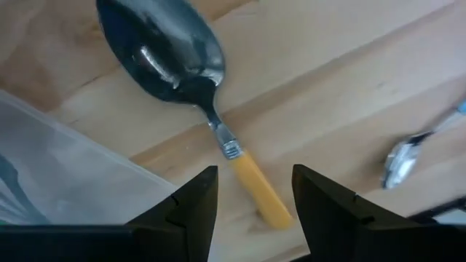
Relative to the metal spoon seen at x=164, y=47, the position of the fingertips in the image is lower.
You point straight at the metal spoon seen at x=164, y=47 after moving 1.6 inches to the left and 2.2 inches up.
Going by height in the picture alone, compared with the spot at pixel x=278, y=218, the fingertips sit higher.
